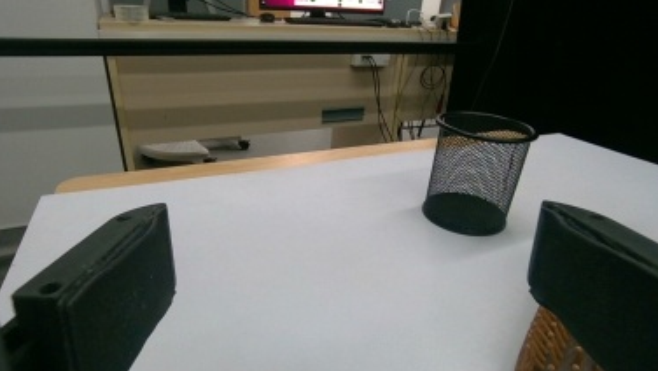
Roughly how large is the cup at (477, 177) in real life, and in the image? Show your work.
Physical size: about 12.3 cm
Opposite edges: (468, 233), (488, 114)
Apparent size = sqrt((488 - 468)^2 + (233 - 114)^2) = 121 px
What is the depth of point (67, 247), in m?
0.316
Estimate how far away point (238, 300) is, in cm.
27.1
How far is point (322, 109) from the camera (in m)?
1.649
